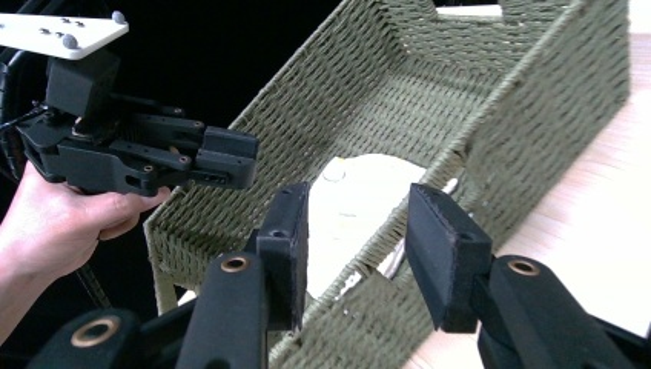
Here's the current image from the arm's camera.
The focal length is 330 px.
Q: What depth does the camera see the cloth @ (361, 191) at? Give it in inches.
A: The depth is 13.0 inches.
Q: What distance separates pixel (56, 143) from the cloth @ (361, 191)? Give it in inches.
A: I get 9.4 inches.
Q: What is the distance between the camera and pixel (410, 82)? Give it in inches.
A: About 16.6 inches.
